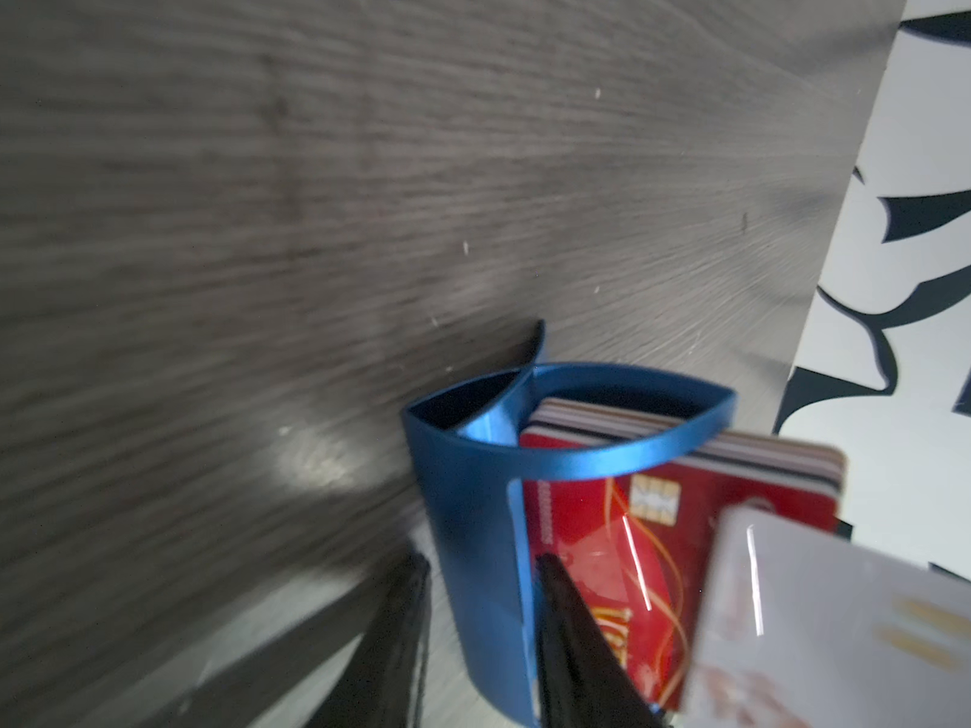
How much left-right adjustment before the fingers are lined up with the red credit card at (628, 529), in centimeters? The side offset from the fingertips to the red credit card at (628, 529) works out to 3.2 cm to the right.
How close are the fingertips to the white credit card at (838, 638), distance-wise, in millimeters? The Euclidean distance from the gripper fingertips to the white credit card at (838, 638) is 68 mm.
